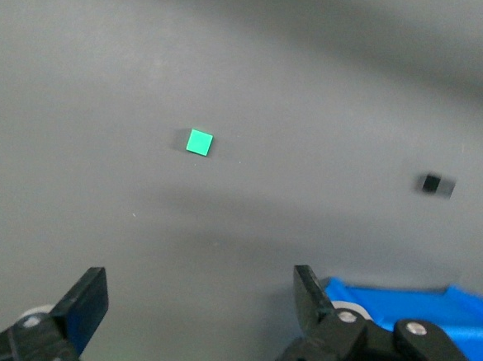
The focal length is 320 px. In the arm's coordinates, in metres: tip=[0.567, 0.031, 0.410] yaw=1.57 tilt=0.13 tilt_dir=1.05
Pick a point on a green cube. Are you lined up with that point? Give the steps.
Green cube: at (199, 142)
Going straight down, the gripper lands at: (190, 167)
Offset right in the picture ≈ 0.016 m
Offset up in the picture ≈ 0.047 m
Picture right, in the arm's axes = (cos(yaw), sin(yaw)) = (cos(1.57), sin(1.57)) = (0.001, 1.000)
Picture up, in the arm's axes = (-sin(yaw), cos(yaw)) = (-1.000, 0.001)
Move = offset right * picture right + offset up * picture up = 0.016 * (0.001, 1.000) + 0.047 * (-1.000, 0.001) = (-0.047, 0.016) m
Target = tip + move = (0.567, 0.031) + (-0.047, 0.016) = (0.520, 0.047) m
Distance to move = sqrt((-0.047)^2 + 0.016^2) = 0.050 m
Lined up (within 0.02 m)? 0.050 >= 0.02, so no
